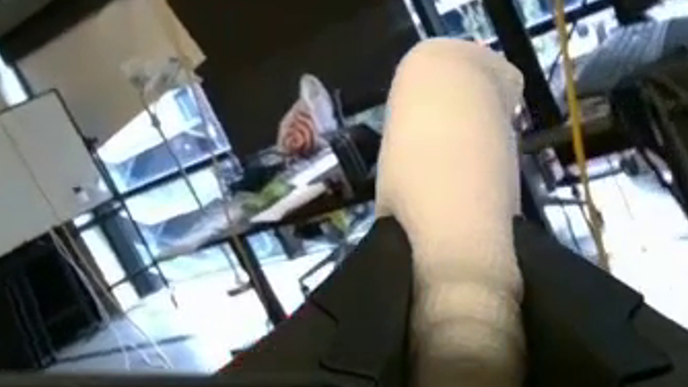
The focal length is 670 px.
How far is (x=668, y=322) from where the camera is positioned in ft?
0.22

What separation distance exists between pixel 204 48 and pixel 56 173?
4.514 ft

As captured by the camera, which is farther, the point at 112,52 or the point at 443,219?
the point at 112,52

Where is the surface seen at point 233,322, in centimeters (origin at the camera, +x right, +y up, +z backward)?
(-61.4, -71.6, -386.0)

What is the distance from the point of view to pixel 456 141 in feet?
0.35

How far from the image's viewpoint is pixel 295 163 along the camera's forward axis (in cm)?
296.6

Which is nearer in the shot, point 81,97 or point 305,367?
point 305,367

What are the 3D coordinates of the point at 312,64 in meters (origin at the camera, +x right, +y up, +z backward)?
(-0.168, 0.693, -3.545)

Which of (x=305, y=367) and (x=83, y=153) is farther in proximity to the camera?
(x=83, y=153)

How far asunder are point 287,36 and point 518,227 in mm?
3564

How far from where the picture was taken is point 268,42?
3607 mm

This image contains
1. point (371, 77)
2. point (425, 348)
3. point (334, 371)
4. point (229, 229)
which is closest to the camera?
point (334, 371)

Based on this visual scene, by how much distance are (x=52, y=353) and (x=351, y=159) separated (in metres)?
3.22

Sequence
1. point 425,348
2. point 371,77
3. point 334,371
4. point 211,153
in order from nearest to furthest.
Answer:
point 334,371
point 425,348
point 371,77
point 211,153

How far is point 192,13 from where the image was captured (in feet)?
12.33

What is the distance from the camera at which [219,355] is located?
3531 mm

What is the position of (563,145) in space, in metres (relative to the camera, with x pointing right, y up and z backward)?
(0.332, 0.073, -0.987)

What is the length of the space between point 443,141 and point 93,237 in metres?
4.83

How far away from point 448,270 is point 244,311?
3.94 meters

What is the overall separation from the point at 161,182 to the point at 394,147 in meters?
4.42

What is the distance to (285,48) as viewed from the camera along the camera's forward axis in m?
3.58

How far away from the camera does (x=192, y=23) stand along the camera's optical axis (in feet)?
12.41

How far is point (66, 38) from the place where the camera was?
4264 mm
